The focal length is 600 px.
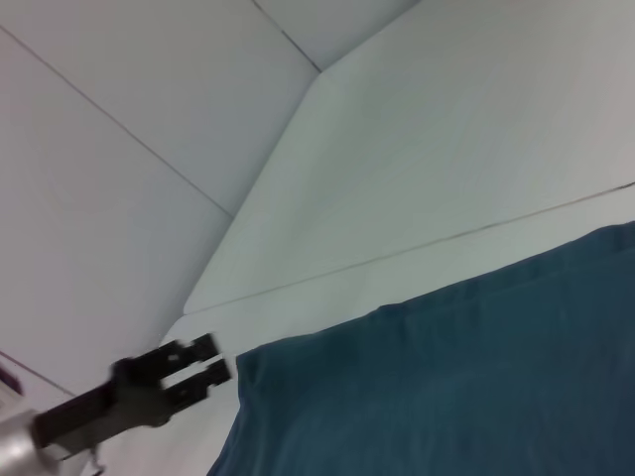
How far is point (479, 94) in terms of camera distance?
2.132 ft

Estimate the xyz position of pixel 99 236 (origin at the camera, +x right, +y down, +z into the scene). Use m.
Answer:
(-0.343, -0.006, 0.928)

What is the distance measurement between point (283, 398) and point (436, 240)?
199 millimetres

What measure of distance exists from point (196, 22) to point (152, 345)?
1.886 feet

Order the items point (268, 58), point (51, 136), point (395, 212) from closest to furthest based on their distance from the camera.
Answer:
point (395, 212) < point (51, 136) < point (268, 58)

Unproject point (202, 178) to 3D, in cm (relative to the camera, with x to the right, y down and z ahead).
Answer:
(-20.9, -10.7, 104.6)

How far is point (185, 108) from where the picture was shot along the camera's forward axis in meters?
1.046

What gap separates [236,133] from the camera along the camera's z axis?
3.609 feet

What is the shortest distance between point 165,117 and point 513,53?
60.0 cm

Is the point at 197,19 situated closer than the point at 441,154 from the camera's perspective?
No

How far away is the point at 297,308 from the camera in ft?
2.140

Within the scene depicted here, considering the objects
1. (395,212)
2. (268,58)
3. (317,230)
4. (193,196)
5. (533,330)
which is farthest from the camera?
(268,58)

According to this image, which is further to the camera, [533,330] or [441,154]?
[441,154]

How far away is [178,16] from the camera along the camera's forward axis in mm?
1065

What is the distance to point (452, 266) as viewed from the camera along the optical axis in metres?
0.491

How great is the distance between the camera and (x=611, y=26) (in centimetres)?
54.2

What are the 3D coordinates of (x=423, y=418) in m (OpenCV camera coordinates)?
(0.068, 0.121, 0.409)

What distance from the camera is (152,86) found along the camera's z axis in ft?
3.337

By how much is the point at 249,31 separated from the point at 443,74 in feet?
1.715

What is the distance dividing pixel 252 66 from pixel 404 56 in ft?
1.132

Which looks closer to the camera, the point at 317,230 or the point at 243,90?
the point at 317,230

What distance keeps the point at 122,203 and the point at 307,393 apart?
1.829 ft

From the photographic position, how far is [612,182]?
0.417 metres
